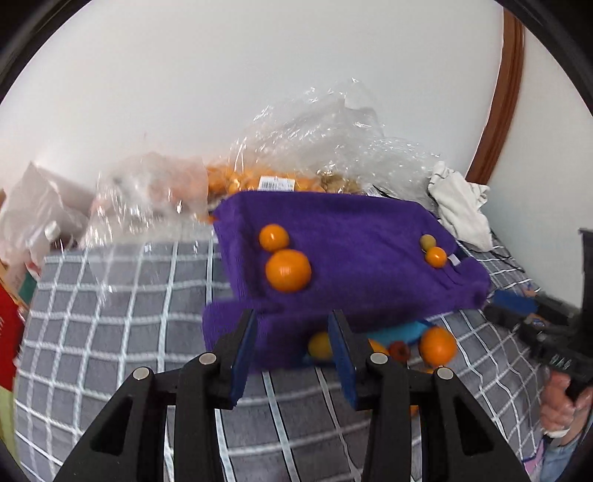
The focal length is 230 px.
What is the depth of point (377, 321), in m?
0.19
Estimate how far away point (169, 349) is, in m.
0.16
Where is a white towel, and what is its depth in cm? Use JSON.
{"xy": [460, 200], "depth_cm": 36.4}
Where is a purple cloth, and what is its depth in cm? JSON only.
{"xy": [361, 243], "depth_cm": 30.5}
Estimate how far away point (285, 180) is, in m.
0.35
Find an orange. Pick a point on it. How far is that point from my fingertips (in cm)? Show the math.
Where the fingertips would meet: at (293, 316), depth ~ 13.1 cm
Orange: at (287, 266), depth ~ 20.6 cm
Forward = object depth - fingertip depth = 20.6 - 13.1 = 7.5 cm
Right of the fingertips ~ -0.5 cm
Down from the fingertips ~ -2.6 cm
Distance = sqrt(forward**2 + right**2 + down**2) = sqrt(7.5**2 + (-0.5)**2 + (-2.6)**2) = 8.0 cm
